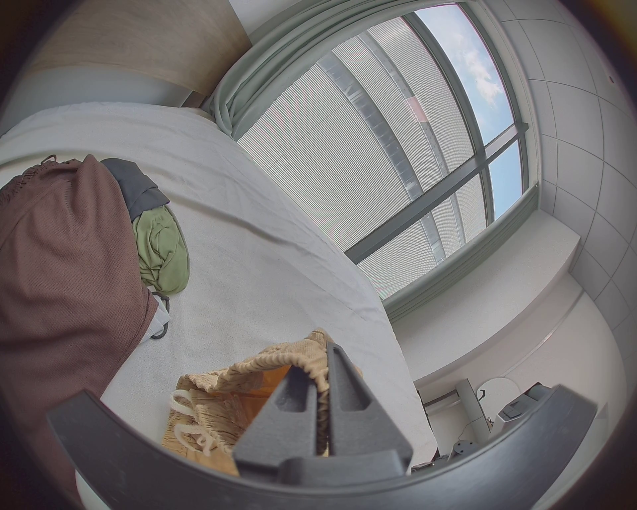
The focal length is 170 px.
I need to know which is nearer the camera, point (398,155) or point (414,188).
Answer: point (398,155)
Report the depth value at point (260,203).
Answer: 66.3 centimetres
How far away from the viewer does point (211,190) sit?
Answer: 42.7 centimetres
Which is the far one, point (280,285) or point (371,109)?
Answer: point (371,109)
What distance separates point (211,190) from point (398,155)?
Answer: 130.3 centimetres
